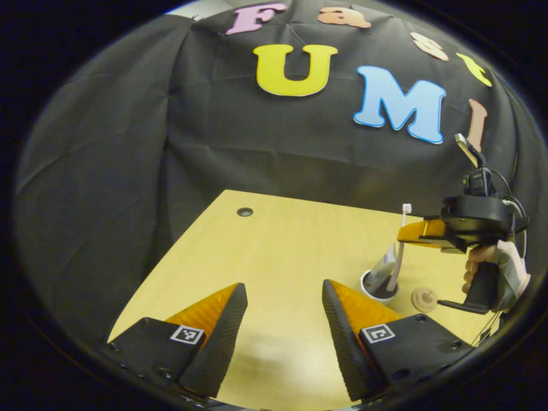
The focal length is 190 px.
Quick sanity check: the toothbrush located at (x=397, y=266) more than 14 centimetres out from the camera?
yep
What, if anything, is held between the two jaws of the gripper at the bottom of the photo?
Nothing is held between its open jaws.
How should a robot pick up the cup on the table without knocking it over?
Grip its sides gently and keep it upright.
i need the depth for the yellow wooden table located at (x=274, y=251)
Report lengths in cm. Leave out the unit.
44.8
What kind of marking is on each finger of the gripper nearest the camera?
A black-and-white square marker
